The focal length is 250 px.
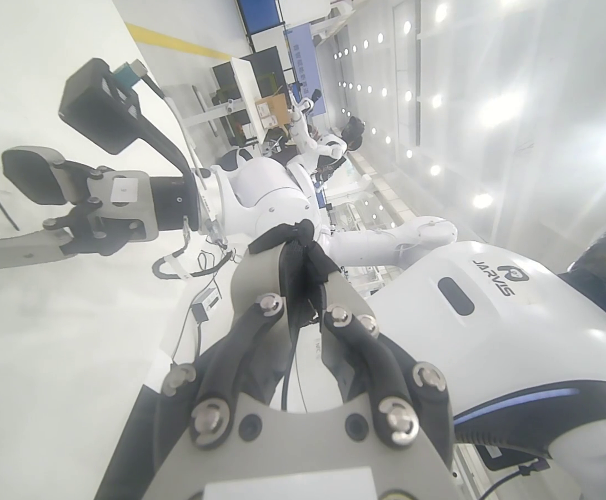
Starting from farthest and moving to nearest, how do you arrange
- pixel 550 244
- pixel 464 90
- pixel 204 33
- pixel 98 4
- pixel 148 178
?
pixel 464 90, pixel 550 244, pixel 204 33, pixel 98 4, pixel 148 178

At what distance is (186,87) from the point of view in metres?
2.19

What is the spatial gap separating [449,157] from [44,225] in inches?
226.89

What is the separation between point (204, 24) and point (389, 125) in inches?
180.84

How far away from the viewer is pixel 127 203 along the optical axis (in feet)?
0.77

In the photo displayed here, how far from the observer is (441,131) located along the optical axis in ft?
15.61

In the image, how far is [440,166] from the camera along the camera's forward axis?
16.534ft

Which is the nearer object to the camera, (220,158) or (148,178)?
(148,178)

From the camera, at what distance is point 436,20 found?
415.3 cm

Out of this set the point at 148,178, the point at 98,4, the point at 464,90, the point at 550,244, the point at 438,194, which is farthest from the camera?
the point at 438,194

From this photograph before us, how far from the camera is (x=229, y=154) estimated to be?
7.963ft

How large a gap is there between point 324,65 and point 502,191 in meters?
5.04

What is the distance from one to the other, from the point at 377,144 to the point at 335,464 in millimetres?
7348

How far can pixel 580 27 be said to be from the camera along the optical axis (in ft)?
8.49

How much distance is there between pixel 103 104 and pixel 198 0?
4.42 m

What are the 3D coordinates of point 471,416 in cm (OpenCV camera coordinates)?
(20.8, 20.5, 29.9)

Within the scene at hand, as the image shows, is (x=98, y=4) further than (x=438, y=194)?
No

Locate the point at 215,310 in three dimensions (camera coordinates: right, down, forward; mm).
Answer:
(-594, 413, 1716)

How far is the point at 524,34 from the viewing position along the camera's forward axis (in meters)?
3.06

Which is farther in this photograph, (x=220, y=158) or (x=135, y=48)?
(x=220, y=158)

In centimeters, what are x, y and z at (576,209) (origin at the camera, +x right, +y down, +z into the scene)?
(359.2, -53.5, 313.4)

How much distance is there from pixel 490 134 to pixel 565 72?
3.606ft

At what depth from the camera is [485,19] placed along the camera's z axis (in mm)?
3432
